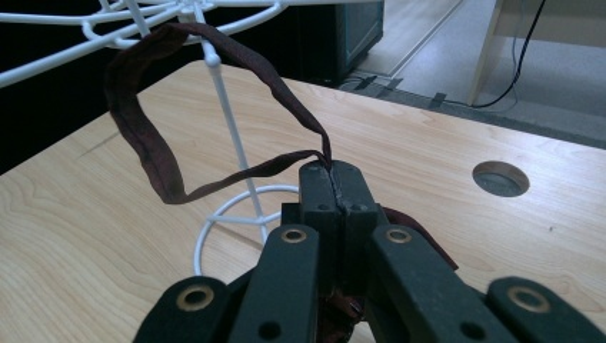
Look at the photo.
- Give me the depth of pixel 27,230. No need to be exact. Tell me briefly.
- From the lens, pixel 27,230 is about 0.34 meters away.
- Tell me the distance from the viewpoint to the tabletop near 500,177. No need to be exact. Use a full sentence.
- Measured from the camera, the tabletop near 500,177 is 0.31 meters away.
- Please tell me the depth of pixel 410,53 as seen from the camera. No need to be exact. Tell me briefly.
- The picture puts pixel 410,53 at a depth of 1.91 meters.
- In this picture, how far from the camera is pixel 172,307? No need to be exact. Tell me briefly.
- The picture puts pixel 172,307 at a depth of 0.05 meters.
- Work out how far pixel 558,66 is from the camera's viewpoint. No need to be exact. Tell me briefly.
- Pixel 558,66 is at a depth of 1.58 meters.
